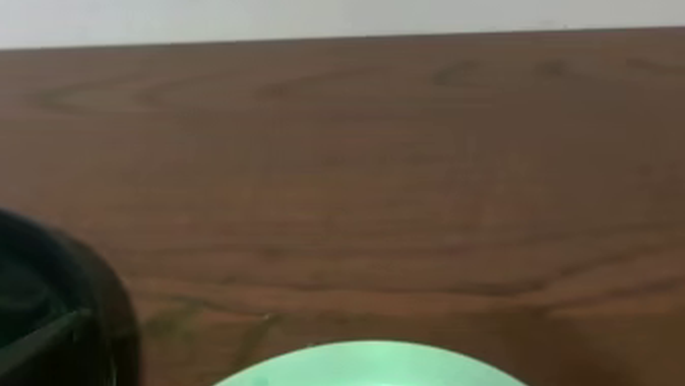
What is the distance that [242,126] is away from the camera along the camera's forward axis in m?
0.494

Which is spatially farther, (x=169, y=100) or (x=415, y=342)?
(x=169, y=100)

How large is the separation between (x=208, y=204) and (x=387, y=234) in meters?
0.117

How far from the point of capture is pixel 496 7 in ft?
1.865

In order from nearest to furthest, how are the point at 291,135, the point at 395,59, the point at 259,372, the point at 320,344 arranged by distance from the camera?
the point at 259,372 < the point at 320,344 < the point at 291,135 < the point at 395,59

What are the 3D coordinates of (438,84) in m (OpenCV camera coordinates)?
(0.077, -0.087, 0.517)

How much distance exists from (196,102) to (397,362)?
1.057 ft

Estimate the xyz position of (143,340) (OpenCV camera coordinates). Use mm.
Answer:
(-94, 69, 339)

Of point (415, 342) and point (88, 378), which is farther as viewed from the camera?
point (415, 342)

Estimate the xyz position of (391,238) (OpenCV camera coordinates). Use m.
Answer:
(0.029, 0.025, 0.376)

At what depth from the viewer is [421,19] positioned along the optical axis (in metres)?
0.585

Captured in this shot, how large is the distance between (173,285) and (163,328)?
0.099 feet

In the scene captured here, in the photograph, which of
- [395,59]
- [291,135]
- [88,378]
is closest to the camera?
[88,378]

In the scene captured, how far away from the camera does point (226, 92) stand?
0.543m

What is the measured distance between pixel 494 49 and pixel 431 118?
13.0 centimetres

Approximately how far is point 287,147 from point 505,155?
14.9 centimetres

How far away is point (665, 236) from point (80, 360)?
1.081ft

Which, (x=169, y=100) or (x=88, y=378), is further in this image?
(x=169, y=100)

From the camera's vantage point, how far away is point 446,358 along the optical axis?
0.885ft

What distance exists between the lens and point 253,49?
1.989ft

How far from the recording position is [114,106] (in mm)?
541

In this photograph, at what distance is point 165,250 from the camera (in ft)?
1.281

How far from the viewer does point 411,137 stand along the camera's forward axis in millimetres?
459
